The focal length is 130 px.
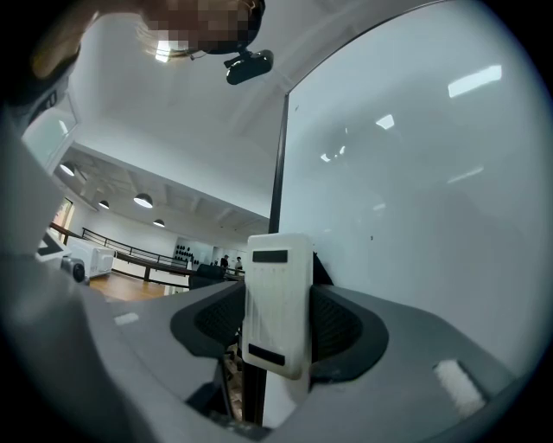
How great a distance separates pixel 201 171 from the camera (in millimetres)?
2148

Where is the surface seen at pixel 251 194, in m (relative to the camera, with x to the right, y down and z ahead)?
(-0.557, -0.512, 2.831)

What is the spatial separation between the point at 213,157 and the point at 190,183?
0.720m

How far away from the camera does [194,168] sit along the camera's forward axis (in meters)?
2.065

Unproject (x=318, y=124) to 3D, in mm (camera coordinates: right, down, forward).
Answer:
(71, -160, 190)

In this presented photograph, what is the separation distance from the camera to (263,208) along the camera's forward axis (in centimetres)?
302.7

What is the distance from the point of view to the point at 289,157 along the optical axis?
0.760 ft

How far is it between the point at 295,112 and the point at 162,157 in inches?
101.28

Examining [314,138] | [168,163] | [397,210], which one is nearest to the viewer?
[397,210]

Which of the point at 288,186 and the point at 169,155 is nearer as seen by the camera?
the point at 288,186

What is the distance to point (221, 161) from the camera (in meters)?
2.387

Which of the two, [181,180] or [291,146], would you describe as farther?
[181,180]

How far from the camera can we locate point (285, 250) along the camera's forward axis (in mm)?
97

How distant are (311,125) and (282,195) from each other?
0.140 m

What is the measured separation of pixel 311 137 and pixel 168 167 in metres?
2.551

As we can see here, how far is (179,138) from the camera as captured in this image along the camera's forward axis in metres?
1.852

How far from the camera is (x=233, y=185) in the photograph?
2.560 metres
